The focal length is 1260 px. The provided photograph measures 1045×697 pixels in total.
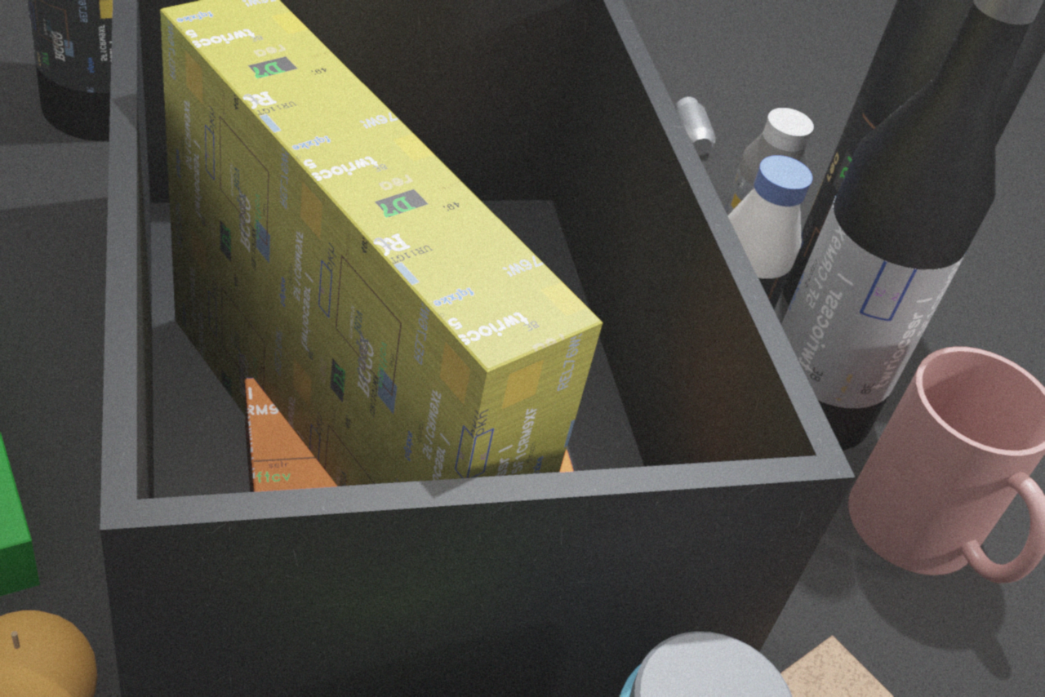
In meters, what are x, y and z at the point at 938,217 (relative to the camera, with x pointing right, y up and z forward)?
(0.212, 0.067, 0.643)

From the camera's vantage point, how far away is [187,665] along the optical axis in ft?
1.724

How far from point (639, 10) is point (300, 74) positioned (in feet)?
1.943

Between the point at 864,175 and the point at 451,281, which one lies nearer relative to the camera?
the point at 451,281

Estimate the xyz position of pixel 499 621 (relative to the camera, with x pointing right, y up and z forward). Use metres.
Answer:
(-0.010, -0.119, 0.551)

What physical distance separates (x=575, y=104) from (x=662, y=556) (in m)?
0.389

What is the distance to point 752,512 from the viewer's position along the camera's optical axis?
530mm

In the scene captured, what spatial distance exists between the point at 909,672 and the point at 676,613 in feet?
0.553

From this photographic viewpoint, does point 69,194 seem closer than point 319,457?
No

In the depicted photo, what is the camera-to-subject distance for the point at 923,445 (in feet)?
2.181

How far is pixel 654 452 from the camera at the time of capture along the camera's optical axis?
0.719 metres

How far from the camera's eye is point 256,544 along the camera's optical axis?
0.475 m

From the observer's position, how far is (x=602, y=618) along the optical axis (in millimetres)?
568

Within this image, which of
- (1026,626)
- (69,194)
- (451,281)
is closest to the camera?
(451,281)

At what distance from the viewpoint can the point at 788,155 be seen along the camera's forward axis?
83.0cm

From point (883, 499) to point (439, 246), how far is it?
0.325 meters

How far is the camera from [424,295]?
0.497m

